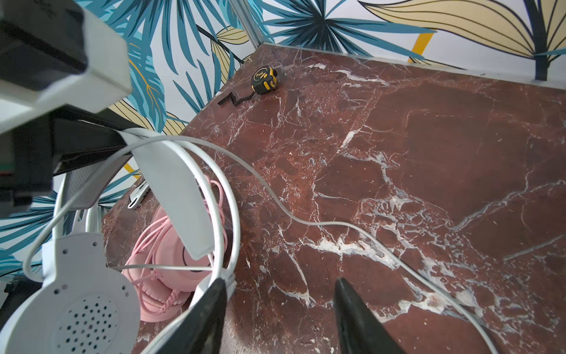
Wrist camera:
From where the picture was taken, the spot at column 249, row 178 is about 0.390 meters away.
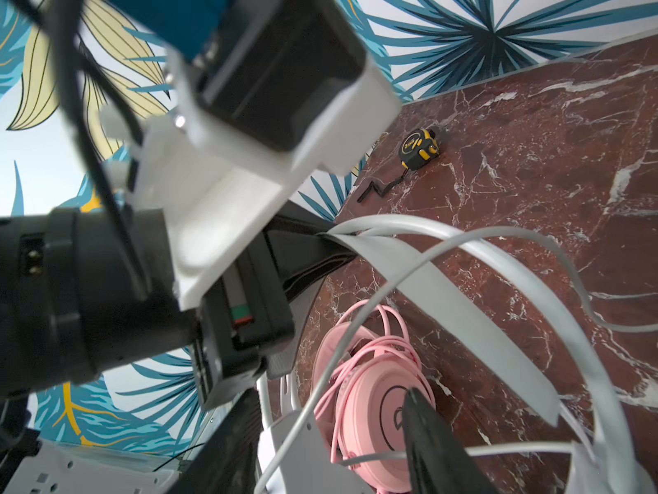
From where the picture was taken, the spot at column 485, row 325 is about 0.119 meters away.
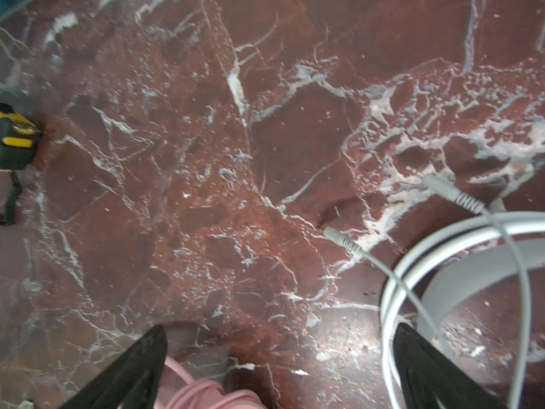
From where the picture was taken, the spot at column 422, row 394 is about 0.075 meters away.
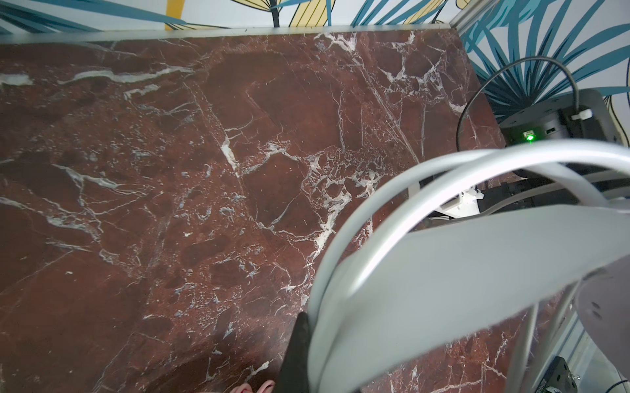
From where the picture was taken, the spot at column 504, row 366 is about 0.404 meters away.
